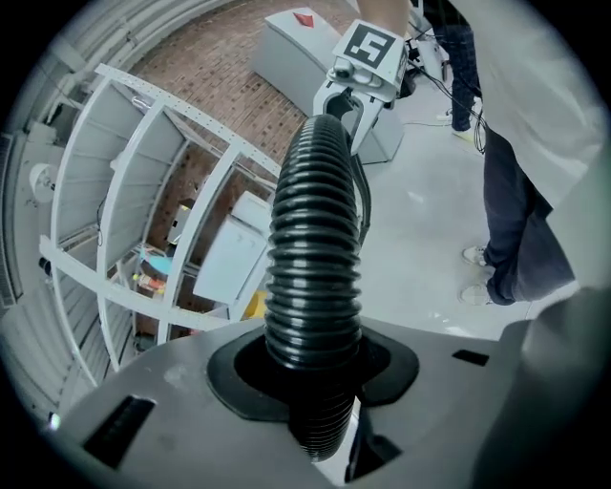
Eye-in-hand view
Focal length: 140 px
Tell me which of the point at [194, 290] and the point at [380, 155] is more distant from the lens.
the point at [380, 155]

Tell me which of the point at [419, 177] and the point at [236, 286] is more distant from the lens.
the point at [419, 177]

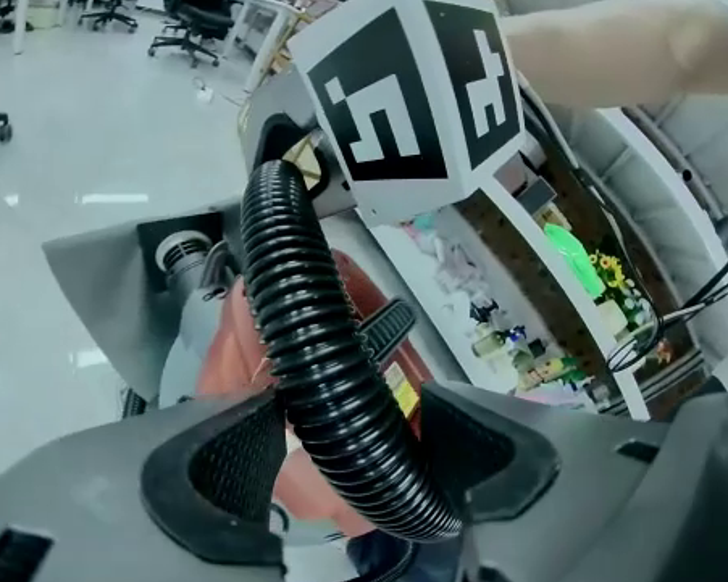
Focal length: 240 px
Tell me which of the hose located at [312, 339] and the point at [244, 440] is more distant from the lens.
the hose located at [312, 339]

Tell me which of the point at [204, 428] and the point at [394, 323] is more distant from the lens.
the point at [394, 323]

